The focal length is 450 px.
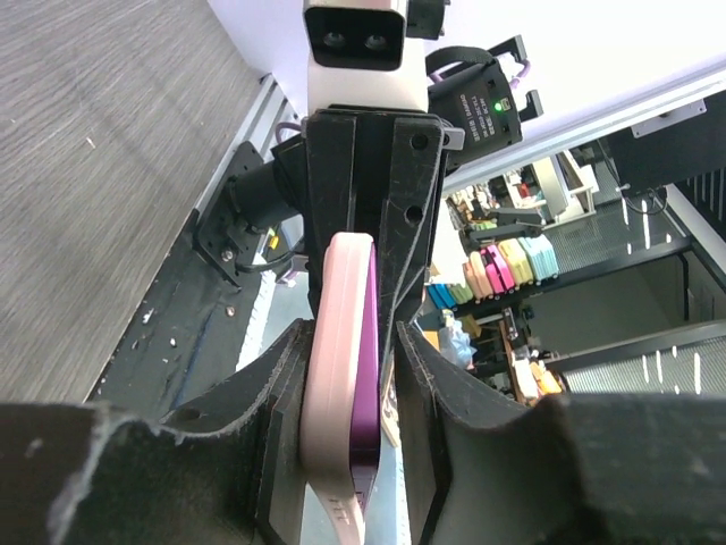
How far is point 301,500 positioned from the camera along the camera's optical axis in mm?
106

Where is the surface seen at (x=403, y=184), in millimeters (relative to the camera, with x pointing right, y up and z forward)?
(18, 41, 201)

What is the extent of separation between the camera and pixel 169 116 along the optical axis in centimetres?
42.8

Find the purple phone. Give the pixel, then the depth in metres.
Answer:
[371,424], 0.103 metres

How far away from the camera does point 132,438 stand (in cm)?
3.4

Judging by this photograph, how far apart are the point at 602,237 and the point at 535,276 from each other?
2.940 ft

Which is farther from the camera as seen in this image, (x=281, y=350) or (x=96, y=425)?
(x=281, y=350)

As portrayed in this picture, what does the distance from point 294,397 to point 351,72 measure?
0.565ft

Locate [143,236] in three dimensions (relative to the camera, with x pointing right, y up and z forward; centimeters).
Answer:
(-17.5, 3.0, 35.0)

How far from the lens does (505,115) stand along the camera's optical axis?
271 millimetres

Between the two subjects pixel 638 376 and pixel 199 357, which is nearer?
pixel 199 357

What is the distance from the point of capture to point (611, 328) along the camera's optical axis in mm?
4275

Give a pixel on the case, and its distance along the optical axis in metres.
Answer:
(342, 363), 0.108 metres

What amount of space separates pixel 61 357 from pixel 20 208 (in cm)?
9.4

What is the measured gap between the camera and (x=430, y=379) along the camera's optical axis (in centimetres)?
9.1

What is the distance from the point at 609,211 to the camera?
4581mm

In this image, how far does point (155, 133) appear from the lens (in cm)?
40.2

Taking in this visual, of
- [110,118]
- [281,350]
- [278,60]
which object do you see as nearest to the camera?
[281,350]

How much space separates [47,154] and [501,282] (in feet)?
14.168
